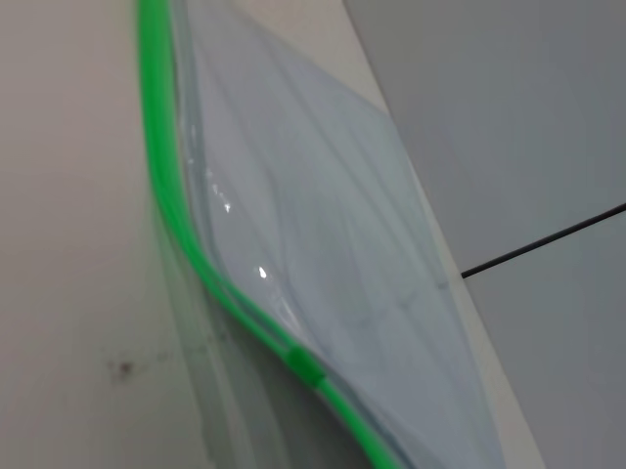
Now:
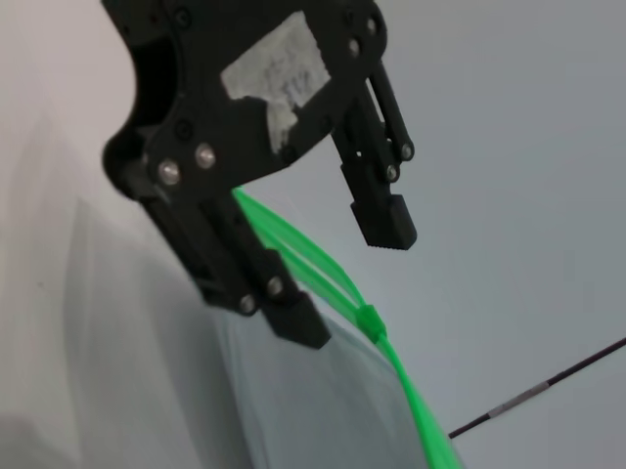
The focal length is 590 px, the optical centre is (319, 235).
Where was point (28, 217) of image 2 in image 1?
out of view
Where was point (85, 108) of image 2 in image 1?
out of view
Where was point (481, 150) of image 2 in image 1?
out of view
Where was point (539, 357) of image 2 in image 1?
out of view
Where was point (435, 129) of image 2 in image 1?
out of view
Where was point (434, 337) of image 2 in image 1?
[573, 122]
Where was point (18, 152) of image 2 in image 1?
out of view
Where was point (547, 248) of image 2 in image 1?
out of view
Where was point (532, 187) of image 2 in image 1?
out of view
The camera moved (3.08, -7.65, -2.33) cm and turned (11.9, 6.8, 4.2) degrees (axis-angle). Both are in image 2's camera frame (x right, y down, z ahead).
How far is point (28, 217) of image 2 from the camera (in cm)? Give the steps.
Same point in image 1: out of view, so can't triangulate
Depth by eye: about 33.3 cm
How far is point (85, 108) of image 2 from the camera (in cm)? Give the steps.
Same point in image 1: out of view, so can't triangulate
Depth by eye: about 43.6 cm
